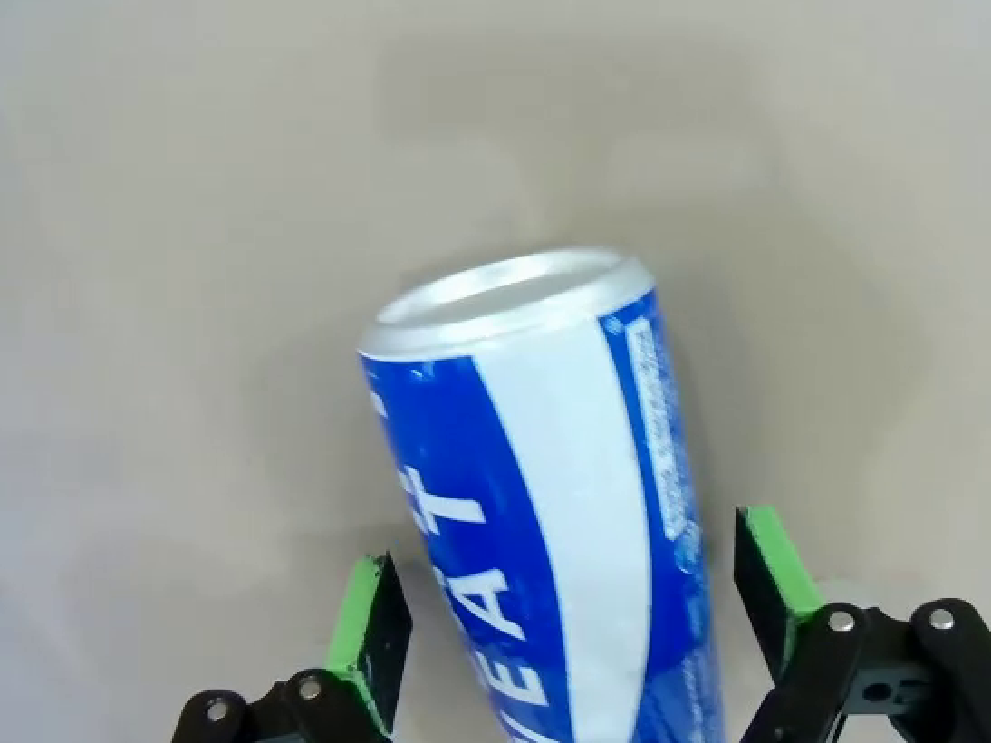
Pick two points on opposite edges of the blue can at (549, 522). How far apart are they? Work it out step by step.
True span ≈ 4.7 cm
Edges: (429, 546), (693, 494)
Span in pixels = √((693 − 429)² + (546 − 494)²) = 269 px
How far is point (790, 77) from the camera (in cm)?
13.4
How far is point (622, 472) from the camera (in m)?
0.100
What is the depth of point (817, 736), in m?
0.072
